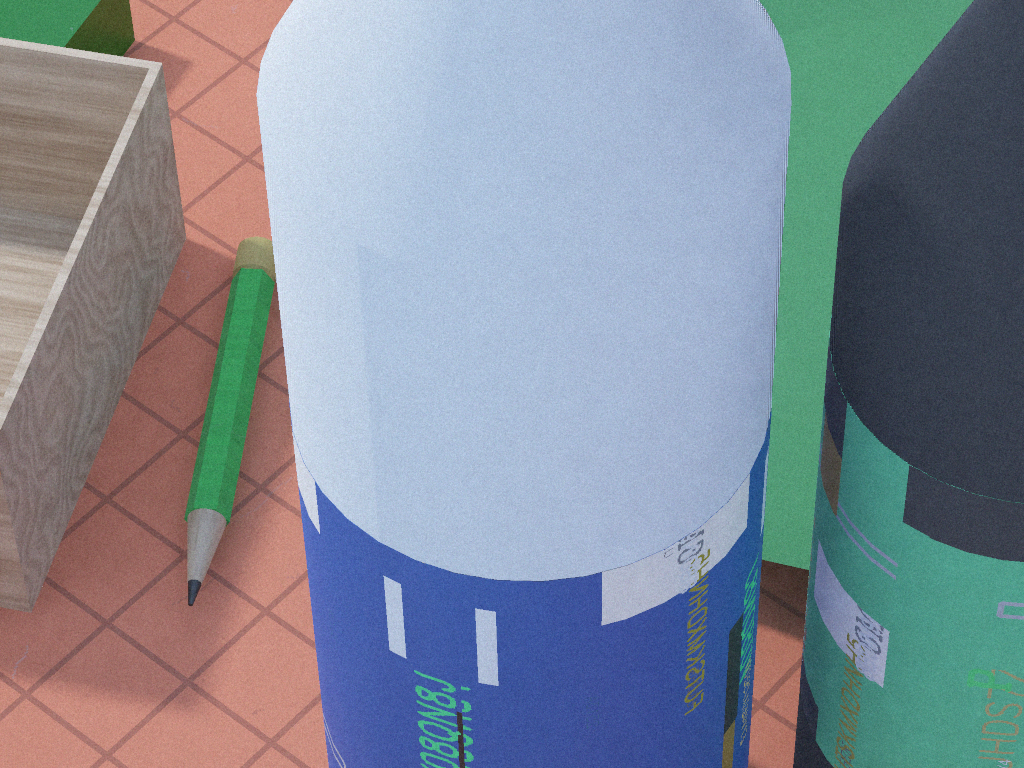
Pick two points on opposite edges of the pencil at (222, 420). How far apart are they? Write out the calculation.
Real span ≈ 1.1 cm
Endpoints: (204, 417), (247, 425)
Span in the image = √((247 - 204)² + (425 - 417)²) = 44 px
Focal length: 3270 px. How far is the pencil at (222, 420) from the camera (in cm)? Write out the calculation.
Distance = focal length · real span / span in the image = 3270 · 1.1 / 44 = 81.8 cm
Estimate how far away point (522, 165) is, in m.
0.502
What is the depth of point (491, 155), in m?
0.502
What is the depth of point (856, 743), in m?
0.664
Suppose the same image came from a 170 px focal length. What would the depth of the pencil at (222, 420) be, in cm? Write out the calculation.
Distance = focal length · real span / span in the image = 170 · 1.1 / 44 = 4.3 cm
